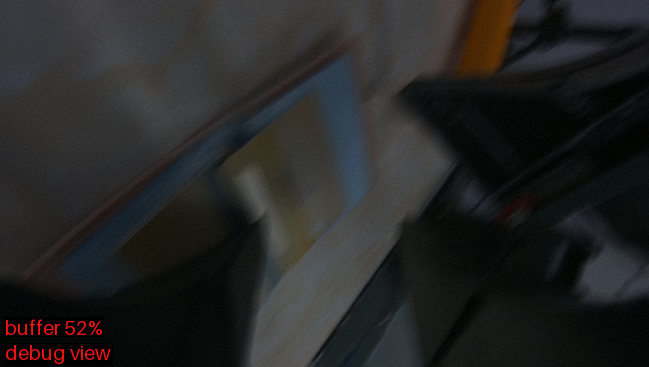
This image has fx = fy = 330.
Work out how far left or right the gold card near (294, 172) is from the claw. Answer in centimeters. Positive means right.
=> -1.7
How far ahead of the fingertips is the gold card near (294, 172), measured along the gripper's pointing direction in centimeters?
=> 2.5
